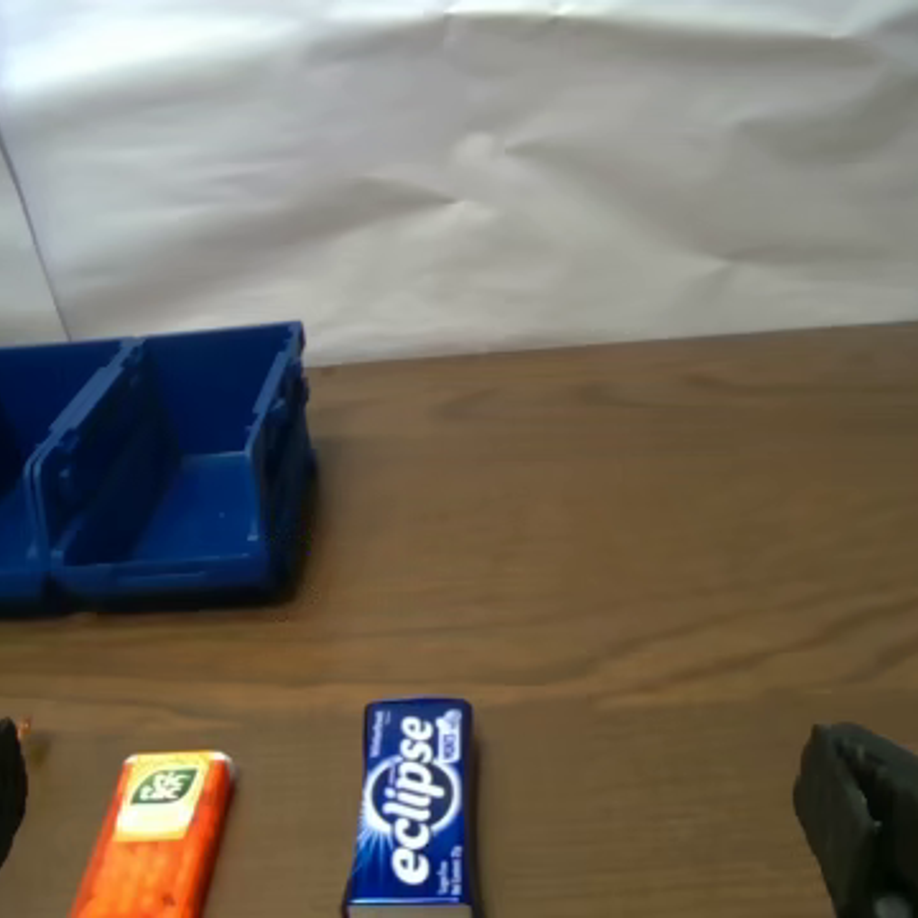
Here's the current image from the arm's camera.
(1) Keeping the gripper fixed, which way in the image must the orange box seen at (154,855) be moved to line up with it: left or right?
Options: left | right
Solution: right
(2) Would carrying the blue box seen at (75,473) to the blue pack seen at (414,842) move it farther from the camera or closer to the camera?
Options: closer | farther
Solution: closer
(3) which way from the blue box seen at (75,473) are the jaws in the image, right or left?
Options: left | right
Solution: right
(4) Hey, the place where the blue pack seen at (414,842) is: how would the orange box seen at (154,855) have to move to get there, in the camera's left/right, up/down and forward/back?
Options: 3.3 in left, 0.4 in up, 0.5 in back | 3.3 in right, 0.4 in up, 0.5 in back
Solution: 3.3 in right, 0.4 in up, 0.5 in back
